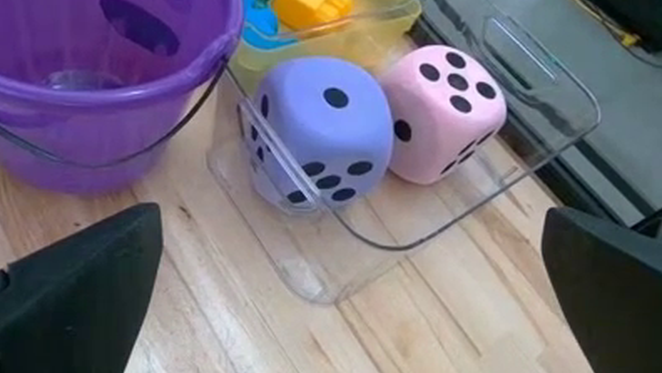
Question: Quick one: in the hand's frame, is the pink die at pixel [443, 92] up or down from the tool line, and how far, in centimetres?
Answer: 5.3 cm down.

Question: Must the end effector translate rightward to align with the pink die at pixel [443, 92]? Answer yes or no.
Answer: Yes

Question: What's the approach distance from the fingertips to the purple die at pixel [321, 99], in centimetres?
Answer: 23.5 cm.

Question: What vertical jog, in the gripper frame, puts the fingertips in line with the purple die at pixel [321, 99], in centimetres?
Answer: 4.5 cm down.

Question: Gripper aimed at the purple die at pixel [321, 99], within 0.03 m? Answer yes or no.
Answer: No

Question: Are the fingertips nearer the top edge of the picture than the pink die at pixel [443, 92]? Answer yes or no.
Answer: No.

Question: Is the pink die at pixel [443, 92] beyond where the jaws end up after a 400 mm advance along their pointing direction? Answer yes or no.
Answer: No

